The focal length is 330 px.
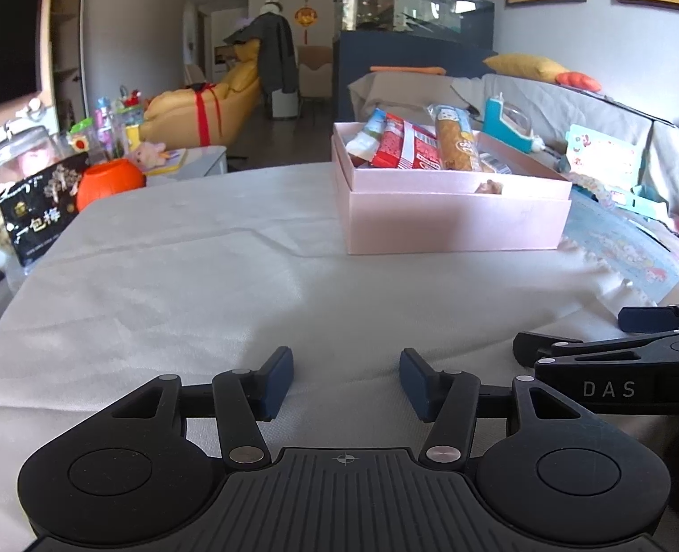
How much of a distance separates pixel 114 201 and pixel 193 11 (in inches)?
231.92

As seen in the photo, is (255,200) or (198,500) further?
(255,200)

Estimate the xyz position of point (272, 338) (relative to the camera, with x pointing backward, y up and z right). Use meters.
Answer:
(-0.179, -0.034, -0.037)

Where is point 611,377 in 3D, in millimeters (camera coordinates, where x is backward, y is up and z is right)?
(-85, -36, 97)

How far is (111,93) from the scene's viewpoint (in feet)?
7.66

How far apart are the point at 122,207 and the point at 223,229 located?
0.18 metres

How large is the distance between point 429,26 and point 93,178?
2025mm

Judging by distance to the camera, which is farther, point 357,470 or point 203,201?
point 203,201

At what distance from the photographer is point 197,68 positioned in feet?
11.37

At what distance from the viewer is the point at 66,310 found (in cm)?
18.7

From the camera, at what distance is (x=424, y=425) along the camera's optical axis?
0.13m

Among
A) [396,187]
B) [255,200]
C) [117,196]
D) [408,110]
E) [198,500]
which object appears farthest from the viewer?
[408,110]

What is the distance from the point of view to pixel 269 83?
5.224ft

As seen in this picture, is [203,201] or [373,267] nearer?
[373,267]

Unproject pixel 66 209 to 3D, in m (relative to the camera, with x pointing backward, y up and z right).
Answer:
(-0.512, 0.139, -0.571)

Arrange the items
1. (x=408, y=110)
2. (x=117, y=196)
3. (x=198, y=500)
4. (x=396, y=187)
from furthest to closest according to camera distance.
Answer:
(x=408, y=110) → (x=117, y=196) → (x=396, y=187) → (x=198, y=500)

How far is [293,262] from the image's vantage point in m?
0.24

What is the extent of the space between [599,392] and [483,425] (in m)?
0.06

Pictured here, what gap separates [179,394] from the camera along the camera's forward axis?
84 millimetres

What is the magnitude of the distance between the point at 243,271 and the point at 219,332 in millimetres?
61

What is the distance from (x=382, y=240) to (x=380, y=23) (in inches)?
78.76

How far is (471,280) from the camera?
224 millimetres

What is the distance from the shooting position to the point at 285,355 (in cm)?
13.9
